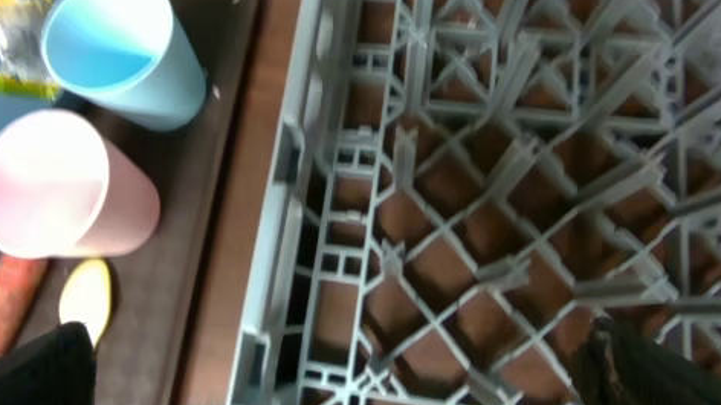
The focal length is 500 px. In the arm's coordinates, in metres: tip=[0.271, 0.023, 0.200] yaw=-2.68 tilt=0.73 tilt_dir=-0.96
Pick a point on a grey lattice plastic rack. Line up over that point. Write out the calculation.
Grey lattice plastic rack: pixel (549, 170)
Going straight down, the gripper lands at: (376, 342)
Gap right in the picture ~ 0.107 m
Gap up in the picture ~ 0.100 m
Picture right, in the arm's axes = (cos(yaw), sin(yaw)) = (cos(-2.68), sin(-2.68)) = (-0.895, -0.445)
Picture up, in the arm's axes = (-sin(yaw), cos(yaw)) = (0.445, -0.895)
Move = gap right * picture right + gap up * picture up = 0.107 * (-0.895, -0.445) + 0.100 * (0.445, -0.895) = (-0.051, -0.137) m
Target = tip + move = (0.271, 0.023) + (-0.051, -0.137) = (0.220, -0.114) m
Length of the move = sqrt((-0.051)**2 + (-0.137)**2) = 0.146 m
Lined up to begin with (within 0.02 m)? 0.146 >= 0.02, so no
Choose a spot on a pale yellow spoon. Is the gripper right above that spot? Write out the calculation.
Pale yellow spoon: pixel (86, 292)
Going straight down, the gripper lands at: (376, 342)
Gap right in the picture ~ -0.184 m
Gap up in the picture ~ 0.028 m
Picture right, in the arm's axes = (cos(yaw), sin(yaw)) = (cos(-2.68), sin(-2.68)) = (-0.895, -0.445)
Picture up, in the arm's axes = (-sin(yaw), cos(yaw)) = (0.445, -0.895)
Move = gap right * picture right + gap up * picture up = -0.184 * (-0.895, -0.445) + 0.028 * (0.445, -0.895) = (0.177, 0.057) m
Target = tip + move = (0.271, 0.023) + (0.177, 0.057) = (0.448, 0.080) m
Length of the move = sqrt(0.177**2 + 0.057**2) = 0.186 m
Lined up (within 0.02 m)? 0.186 >= 0.02, so no
